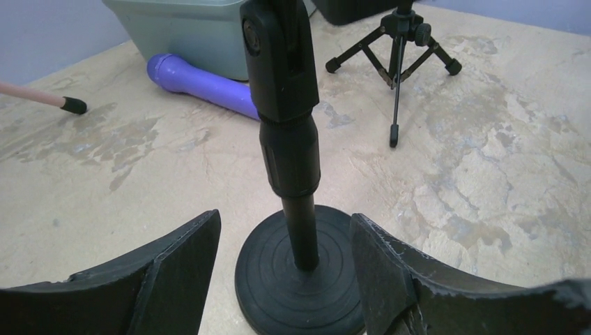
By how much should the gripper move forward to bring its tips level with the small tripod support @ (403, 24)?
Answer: 22.2 centimeters
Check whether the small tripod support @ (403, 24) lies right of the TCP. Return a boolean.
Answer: true
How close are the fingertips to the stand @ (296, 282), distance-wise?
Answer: 8.0 centimeters
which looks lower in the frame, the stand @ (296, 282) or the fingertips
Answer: the stand @ (296, 282)
